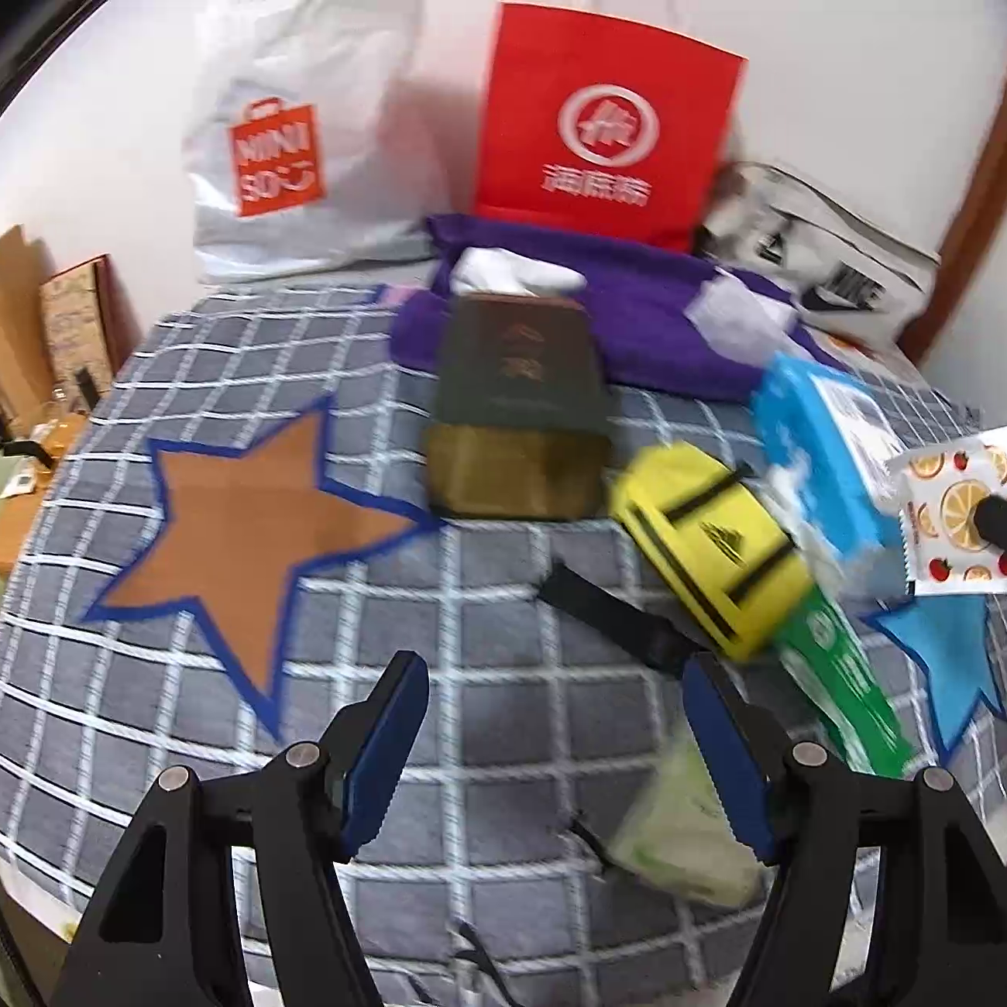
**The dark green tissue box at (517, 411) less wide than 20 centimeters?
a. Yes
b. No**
a.

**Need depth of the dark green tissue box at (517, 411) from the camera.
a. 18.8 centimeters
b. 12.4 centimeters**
a.

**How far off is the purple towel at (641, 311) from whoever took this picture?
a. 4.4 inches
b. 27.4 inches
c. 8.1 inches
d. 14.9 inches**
d.

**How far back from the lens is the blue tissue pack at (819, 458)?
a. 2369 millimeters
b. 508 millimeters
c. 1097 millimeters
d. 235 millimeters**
d.

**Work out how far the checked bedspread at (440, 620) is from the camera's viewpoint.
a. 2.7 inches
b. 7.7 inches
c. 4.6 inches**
b.

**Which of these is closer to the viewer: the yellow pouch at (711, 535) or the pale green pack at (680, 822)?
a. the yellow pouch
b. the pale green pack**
b.

